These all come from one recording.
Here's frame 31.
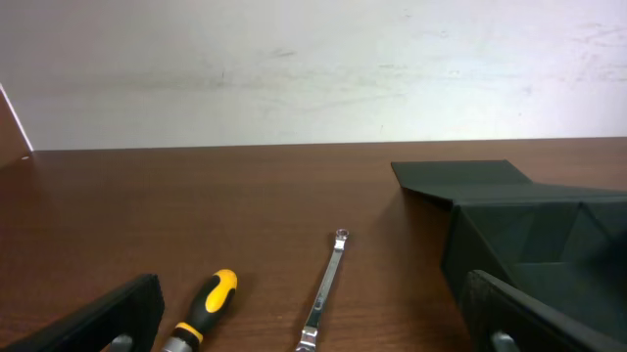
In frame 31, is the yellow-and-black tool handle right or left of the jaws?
left
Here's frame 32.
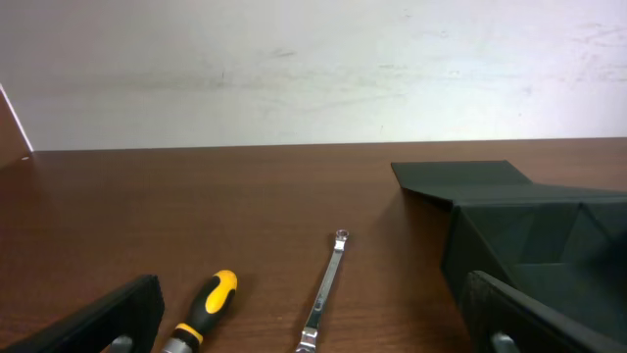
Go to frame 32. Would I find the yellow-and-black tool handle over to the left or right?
left
